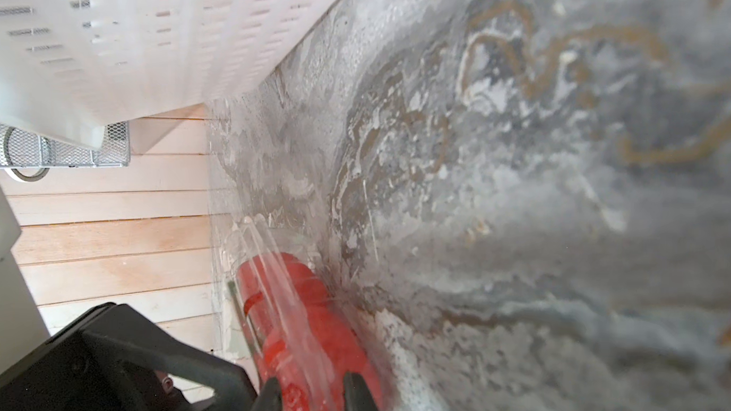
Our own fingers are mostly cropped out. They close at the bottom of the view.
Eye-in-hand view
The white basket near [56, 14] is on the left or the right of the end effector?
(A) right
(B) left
B
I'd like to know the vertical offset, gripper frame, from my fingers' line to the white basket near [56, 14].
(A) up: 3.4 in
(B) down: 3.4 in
A
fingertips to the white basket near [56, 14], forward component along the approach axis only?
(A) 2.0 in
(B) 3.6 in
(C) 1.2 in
C
